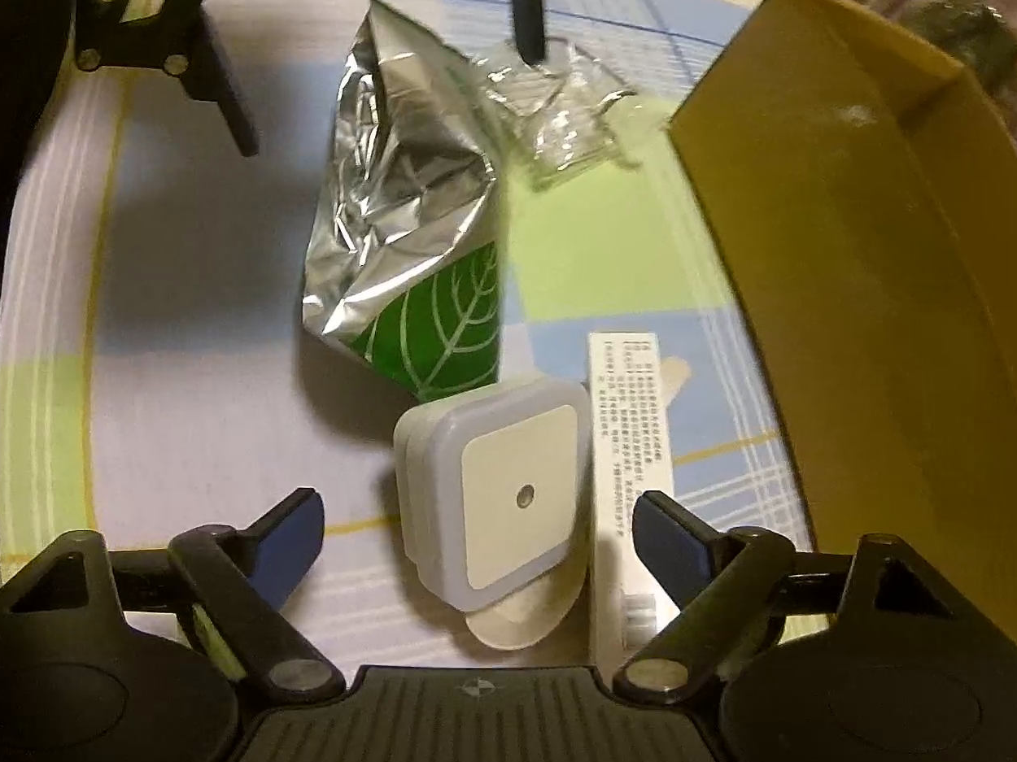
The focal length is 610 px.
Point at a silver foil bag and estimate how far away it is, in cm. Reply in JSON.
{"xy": [404, 259], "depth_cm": 17.8}
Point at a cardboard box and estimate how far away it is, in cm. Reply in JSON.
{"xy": [942, 376], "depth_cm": 18.1}
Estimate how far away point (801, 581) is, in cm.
8.0
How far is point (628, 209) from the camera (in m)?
0.282
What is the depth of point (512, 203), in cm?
25.8
